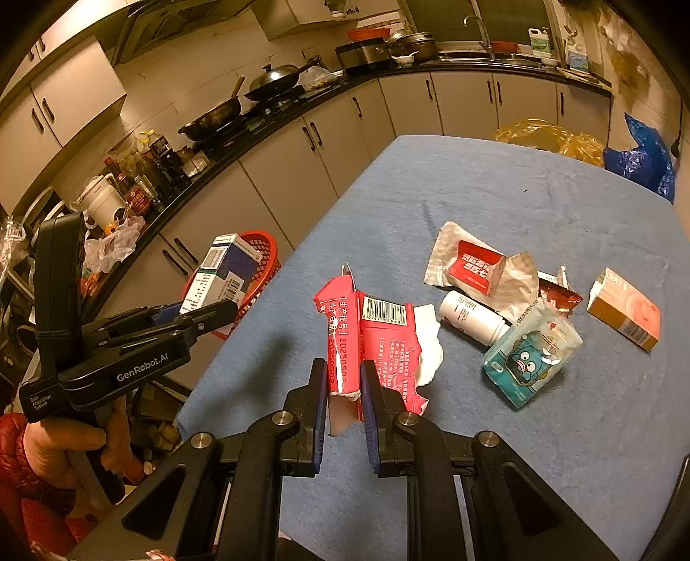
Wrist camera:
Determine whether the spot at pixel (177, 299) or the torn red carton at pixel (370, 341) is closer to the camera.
torn red carton at pixel (370, 341)
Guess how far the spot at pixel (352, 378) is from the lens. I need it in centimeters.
11.6
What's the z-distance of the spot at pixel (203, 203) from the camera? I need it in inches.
31.0
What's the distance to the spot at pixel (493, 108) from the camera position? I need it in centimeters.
101.2
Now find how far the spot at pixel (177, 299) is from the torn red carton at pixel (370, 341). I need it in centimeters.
89.4
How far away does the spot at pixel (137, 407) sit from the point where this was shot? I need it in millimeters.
858
